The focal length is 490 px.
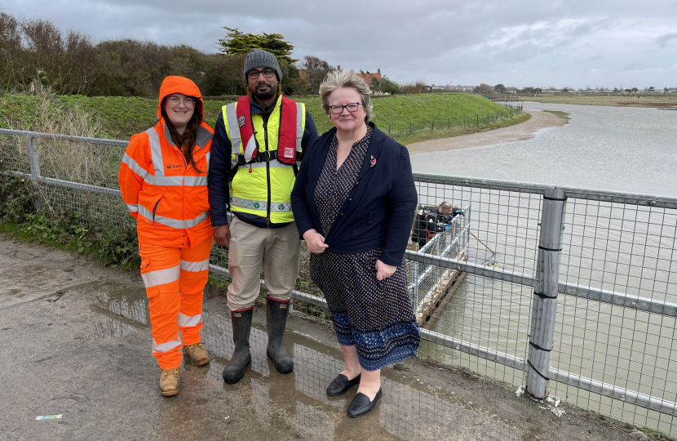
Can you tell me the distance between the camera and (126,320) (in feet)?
13.0

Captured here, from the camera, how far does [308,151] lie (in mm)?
2688

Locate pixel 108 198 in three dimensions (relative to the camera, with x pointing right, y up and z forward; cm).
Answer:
(-260, 24, 554)

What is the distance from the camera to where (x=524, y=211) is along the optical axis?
10891mm

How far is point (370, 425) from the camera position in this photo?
2664 millimetres

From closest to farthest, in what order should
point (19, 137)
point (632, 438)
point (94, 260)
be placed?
1. point (632, 438)
2. point (94, 260)
3. point (19, 137)

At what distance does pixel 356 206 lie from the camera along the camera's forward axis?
96.8 inches

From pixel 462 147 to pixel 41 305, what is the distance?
32.1m

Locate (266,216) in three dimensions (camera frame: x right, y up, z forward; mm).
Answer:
(-421, 26, 2861)

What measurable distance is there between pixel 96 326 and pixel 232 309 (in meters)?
1.43

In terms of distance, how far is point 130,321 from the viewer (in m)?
3.94

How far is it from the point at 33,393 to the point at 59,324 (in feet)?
3.25

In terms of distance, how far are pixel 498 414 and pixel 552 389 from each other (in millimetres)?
3670

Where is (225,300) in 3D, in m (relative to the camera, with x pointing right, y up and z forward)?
(-1.00, -0.71, 4.32)

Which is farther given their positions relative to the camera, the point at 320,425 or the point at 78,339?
the point at 78,339

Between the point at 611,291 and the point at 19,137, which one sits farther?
the point at 19,137

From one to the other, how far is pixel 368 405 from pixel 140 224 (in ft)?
5.63

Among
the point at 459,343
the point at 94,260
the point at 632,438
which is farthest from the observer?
the point at 94,260

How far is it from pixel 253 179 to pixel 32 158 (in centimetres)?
455

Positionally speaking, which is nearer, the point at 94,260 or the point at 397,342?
the point at 397,342

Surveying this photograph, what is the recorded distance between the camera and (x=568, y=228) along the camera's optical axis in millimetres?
12297

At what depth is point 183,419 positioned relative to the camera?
8.96 ft

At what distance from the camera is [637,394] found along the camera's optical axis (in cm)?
261
